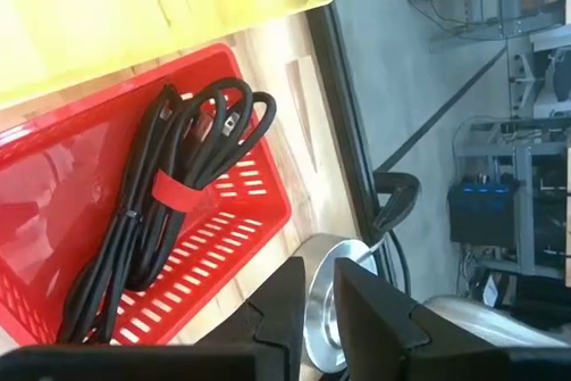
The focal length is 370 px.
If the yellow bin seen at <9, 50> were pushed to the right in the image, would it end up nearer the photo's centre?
Yes.
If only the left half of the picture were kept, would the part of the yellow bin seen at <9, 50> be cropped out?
No.
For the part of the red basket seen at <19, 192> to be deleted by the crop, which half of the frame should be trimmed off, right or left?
Left.
